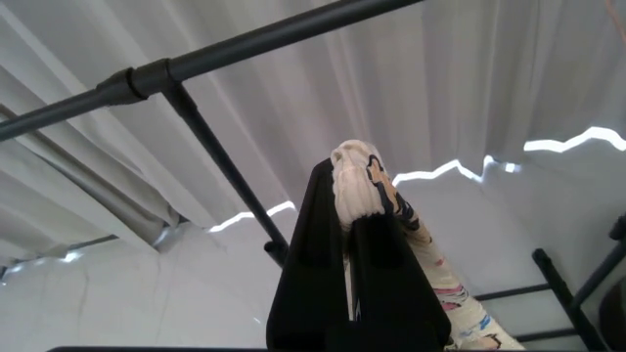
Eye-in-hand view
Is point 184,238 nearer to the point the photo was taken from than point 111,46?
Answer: nope
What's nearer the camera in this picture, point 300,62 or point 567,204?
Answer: point 300,62
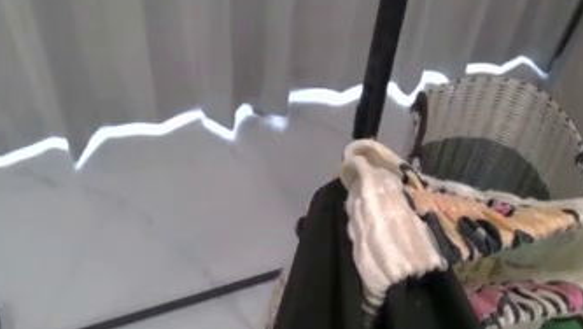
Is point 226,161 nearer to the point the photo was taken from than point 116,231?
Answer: nope
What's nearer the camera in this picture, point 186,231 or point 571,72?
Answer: point 186,231
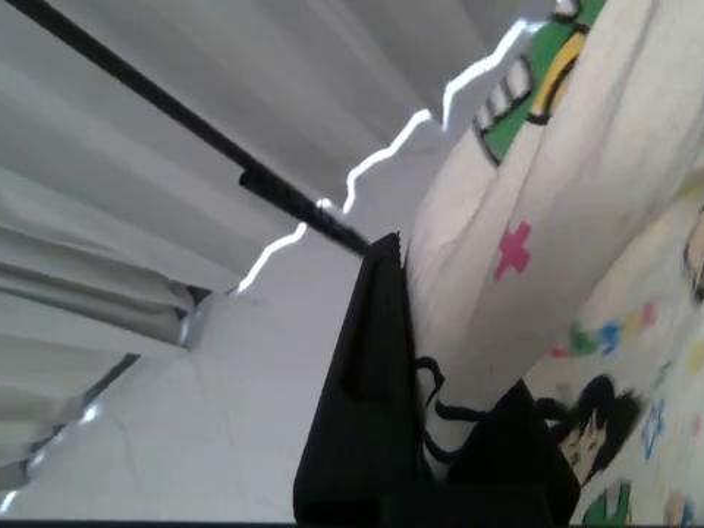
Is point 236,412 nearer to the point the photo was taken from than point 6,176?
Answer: nope
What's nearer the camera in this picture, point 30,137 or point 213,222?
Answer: point 30,137
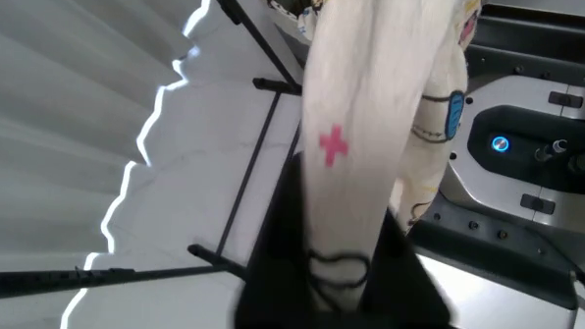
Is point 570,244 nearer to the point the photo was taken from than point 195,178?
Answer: yep
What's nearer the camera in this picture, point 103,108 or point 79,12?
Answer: point 79,12
